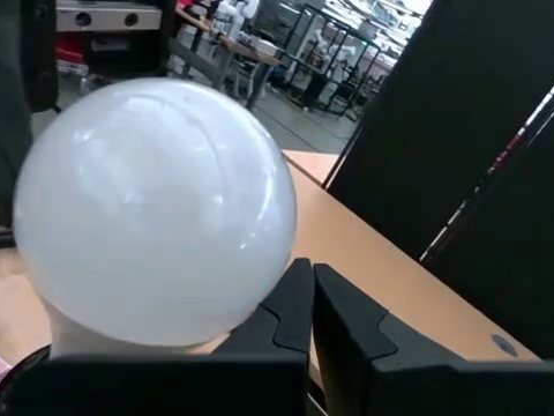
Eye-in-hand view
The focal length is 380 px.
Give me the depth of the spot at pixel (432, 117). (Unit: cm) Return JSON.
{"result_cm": 122.7}

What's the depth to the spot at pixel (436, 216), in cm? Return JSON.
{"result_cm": 123.2}

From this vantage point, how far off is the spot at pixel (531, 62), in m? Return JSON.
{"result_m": 1.058}

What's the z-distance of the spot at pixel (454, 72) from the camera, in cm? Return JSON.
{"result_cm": 118.2}

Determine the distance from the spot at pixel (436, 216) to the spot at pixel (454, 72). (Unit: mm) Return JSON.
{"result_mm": 463}

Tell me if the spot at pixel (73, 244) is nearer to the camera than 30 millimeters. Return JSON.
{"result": false}

